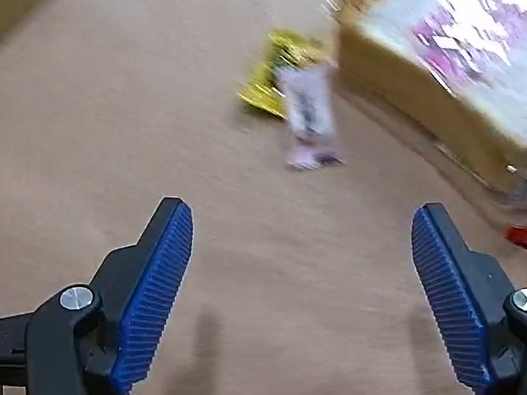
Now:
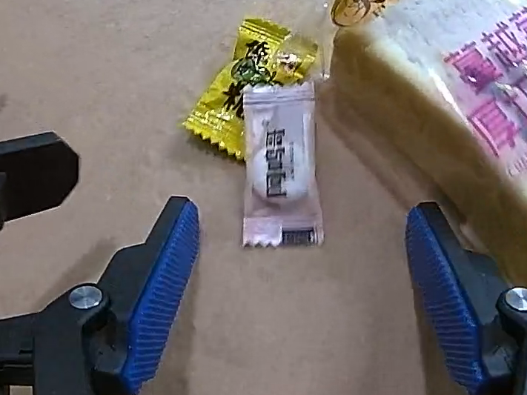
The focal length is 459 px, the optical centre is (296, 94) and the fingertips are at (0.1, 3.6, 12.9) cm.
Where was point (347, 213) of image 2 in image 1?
[359, 144]
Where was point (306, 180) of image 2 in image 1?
[329, 124]
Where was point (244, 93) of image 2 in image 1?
[280, 76]
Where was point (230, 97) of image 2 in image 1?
[270, 80]
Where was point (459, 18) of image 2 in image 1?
[414, 7]
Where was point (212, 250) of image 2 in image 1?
[269, 174]
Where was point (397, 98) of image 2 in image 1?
[379, 62]
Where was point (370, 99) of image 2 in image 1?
[364, 69]
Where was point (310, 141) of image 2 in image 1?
[328, 101]
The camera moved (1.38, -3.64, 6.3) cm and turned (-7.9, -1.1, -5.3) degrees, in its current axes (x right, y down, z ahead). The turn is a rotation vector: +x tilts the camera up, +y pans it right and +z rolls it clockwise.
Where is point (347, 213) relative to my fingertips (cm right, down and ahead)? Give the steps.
Match in image 1: (359, 144)
Lens distortion: small
Without the rotation = (359, 144) rotated by (7.9, 1.1, 5.3) degrees = (366, 87)
Disparity in y = 87 − 213 = -126 px
Pixels from centre = 87 − 94 = -7 px
Depth = (focal length × move down − pixels from centre × move ahead) / disparity = (459 × (-3.64) − (-7) × 6.3) / (-126) = (-1670.76 − (-44.1)) / (-126) = -1626.66 / (-126) = 12.9 cm
Right of the camera ≈ 1.5 cm
Down from the camera ≈ 3.5 cm
Offset = (right, down, depth) − fingertips = (1.5, 3.5, 12.9) − (0.1, 3.6, 12.9) = (1.4, -0.1, 0.0) cm
Would the fingertips close on that exact spot? yes
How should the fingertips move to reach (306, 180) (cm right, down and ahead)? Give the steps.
Match in image 1: (329, 124)
Lens distortion: small
Without the rotation = (329, 124) rotated by (7.9, 1.1, 5.3) degrees = (338, 64)
Disparity in y = 64 − 180 = -116 px
Pixels from centre = 64 − 94 = -30 px
Depth = (focal length × move down − pixels from centre × move ahead) / disparity = (459 × (-3.64) − (-30) × 6.3) / (-116) = (-1670.76 − (-189)) / (-116) = -1481.76 / (-116) = 12.8 cm
Right of the camera = (x − centre x) × depth / focal length = (306 − 296) × 12.8 / 459 = 0.3 cm
Down from the camera = (y − centre y) × depth / focal length = (180 − 94) × 12.8 / 459 = 2.4 cm
Offset = (right, down, depth) − fingertips = (0.3, 2.4, 12.8) − (0.1, 3.6, 12.9) = (0.2, -1.2, -0.1) cm
Would the fingertips close on that exact spot? maybe
